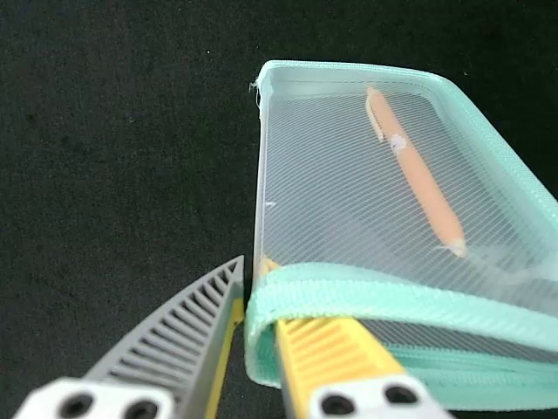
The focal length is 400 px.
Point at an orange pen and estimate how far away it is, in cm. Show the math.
Pixel: (416, 181)
Edge pixels: (405, 178), (426, 166)
Size in the image = √((426 - 405)² + (178 - 166)²) = 24 px
Real size ≈ 1.3 cm
Depth = focal length × real size / size in the image = 400 × 1.3 / 24 = 21.7 cm
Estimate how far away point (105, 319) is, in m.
0.287
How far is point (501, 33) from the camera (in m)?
0.256
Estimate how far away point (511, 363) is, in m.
0.135
